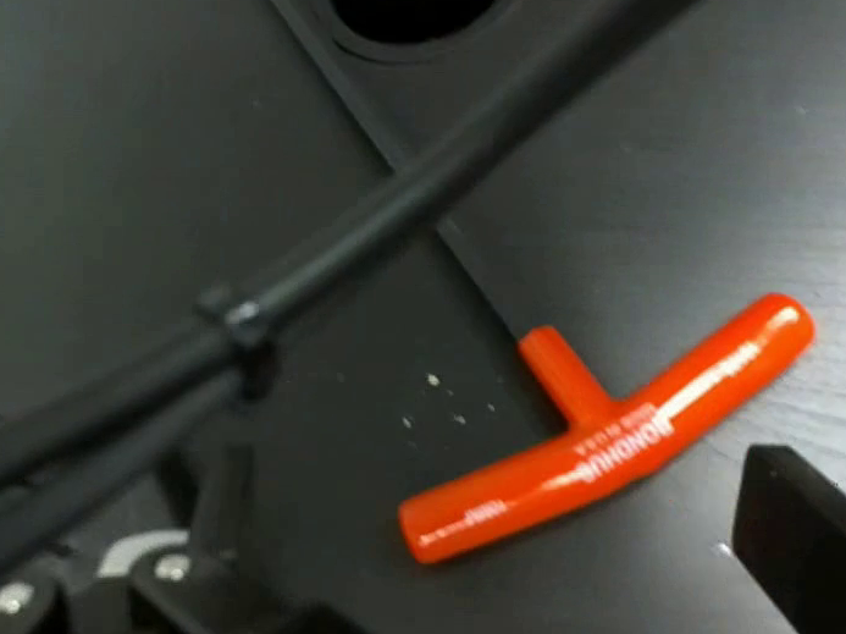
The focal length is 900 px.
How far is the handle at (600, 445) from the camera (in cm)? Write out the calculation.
Physical size ≈ 13.1 cm
Opposite edges: (412, 553), (812, 325)
Size in the image = √((812 - 412)² + (553 - 325)²) = 460 px
Depth = focal length × physical size / size in the image = 900 × 13.1 / 460 = 25.6 cm
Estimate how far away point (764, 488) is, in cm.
14.9
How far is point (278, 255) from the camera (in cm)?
31.9
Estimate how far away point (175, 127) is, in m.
0.35
